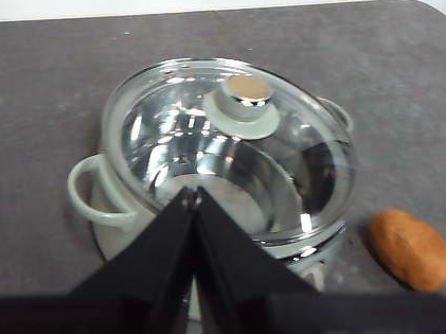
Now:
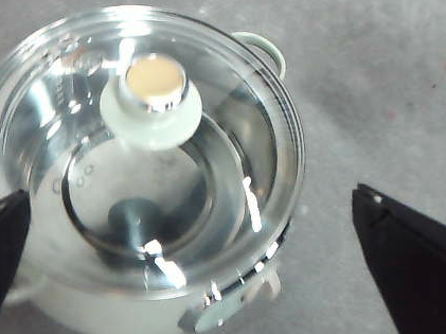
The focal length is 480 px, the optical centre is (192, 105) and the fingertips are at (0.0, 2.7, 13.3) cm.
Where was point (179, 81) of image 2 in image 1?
[266, 93]
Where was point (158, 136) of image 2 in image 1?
[242, 130]
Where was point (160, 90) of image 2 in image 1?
[250, 96]
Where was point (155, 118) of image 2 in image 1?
[242, 117]
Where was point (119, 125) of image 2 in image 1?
[214, 118]
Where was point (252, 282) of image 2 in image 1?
[302, 266]
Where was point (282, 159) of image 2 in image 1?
[338, 186]
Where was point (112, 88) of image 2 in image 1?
[214, 96]
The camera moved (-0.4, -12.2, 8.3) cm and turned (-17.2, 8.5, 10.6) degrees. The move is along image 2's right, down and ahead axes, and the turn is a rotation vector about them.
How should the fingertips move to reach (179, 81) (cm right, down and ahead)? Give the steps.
Match in image 1: (266, 93)
Lens distortion: small
Corrected for the turn = (266, 93) rotated by (17.2, -8.5, -10.6) degrees = (179, -63)
Parallax in y = -63 − 81 = -144 px
Pixels from centre = -63 − 105 = -168 px
Depth = (focal length × move down − pixels from centre × move ahead) ÷ parallax = (480 × (-12.2) − (-168) × 8.3) ÷ (-144) = (-5856 − (-1394.4)) ÷ (-144) = -4461.6 ÷ (-144) = 31.0 cm
Right of the camera = (x − centre x) × depth ÷ focal length = (179 − 192) × 31.0 ÷ 480 = -0.8 cm
Down from the camera = (y − centre y) × depth ÷ focal length = (81 − 105) × 31.0 ÷ 480 = -1.6 cm
Offset = (right, down, depth) − fingertips = (-0.8, -1.6, 31.0) − (0.0, 2.7, 13.3) = (-0.8, -4.3, 17.7) cm
Would closing now pinch that exact spot? no
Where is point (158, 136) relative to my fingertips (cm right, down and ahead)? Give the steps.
Match in image 1: (242, 130)
Lens distortion: small
Corrected for the turn = (242, 130) rotated by (17.2, -8.5, -10.6) degrees = (161, -19)
Parallax in y = -19 − 136 = -155 px
Pixels from centre = -19 − 105 = -124 px
Depth = (focal length × move down − pixels from centre × move ahead) ÷ parallax = (480 × (-12.2) − (-124) × 8.3) ÷ (-155) = (-5856 − (-1029.2)) ÷ (-155) = -4826.8 ÷ (-155) = 31.1 cm
Right of the camera = (x − centre x) × depth ÷ focal length = (158 − 192) × 31.1 ÷ 480 = -2.2 cm
Down from the camera = (y − centre y) × depth ÷ focal length = (136 − 105) × 31.1 ÷ 480 = 2.0 cm
Offset = (right, down, depth) − fingertips = (-2.2, 2.0, 31.1) − (0.0, 2.7, 13.3) = (-2.2, -0.7, 17.8) cm
Would closing now pinch that exact spot? no
